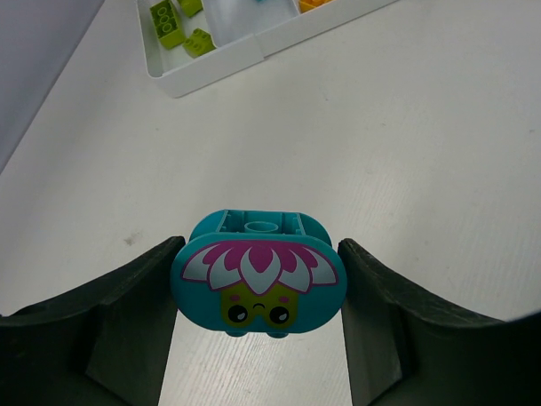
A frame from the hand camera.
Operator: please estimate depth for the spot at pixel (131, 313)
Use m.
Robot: Approximately 0.092 metres.
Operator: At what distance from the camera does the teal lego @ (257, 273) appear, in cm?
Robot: It's roughly 11.7 centimetres from the lens.
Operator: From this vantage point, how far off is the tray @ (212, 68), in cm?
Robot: The depth is 41.1 centimetres.
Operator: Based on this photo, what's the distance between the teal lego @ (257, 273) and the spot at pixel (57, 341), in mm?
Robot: About 65 millimetres.
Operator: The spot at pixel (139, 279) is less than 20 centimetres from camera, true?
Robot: Yes
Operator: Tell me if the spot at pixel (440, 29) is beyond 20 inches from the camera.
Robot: No
